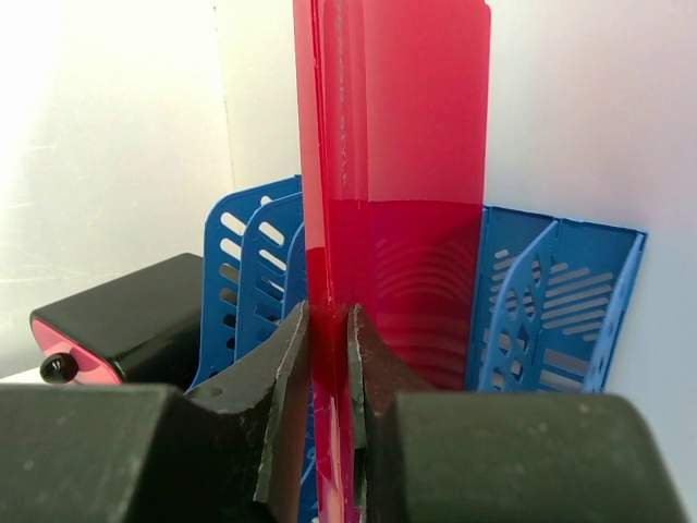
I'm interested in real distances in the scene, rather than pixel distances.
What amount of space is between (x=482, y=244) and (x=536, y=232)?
0.039m

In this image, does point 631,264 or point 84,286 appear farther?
point 84,286

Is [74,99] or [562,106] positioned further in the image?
[74,99]

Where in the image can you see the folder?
(392,163)

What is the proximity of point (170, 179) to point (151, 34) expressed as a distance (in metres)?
0.214

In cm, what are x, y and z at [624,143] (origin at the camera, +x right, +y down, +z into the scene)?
(17.9, -8.1, 27.4)

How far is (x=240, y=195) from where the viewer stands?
38.7 centimetres

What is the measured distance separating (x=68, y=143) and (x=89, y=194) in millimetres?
77

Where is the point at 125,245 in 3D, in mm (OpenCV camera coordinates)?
(-367, -37, 697)

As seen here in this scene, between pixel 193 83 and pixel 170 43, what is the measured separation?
0.063m

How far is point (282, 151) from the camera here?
0.618 m

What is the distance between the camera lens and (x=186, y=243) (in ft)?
2.478

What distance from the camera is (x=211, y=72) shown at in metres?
0.689

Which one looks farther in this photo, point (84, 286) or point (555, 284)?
point (84, 286)

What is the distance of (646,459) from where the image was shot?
0.102 ft

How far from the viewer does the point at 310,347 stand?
128 millimetres

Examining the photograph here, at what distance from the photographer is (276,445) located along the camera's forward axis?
0.072 m

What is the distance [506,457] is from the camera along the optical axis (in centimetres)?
3.1
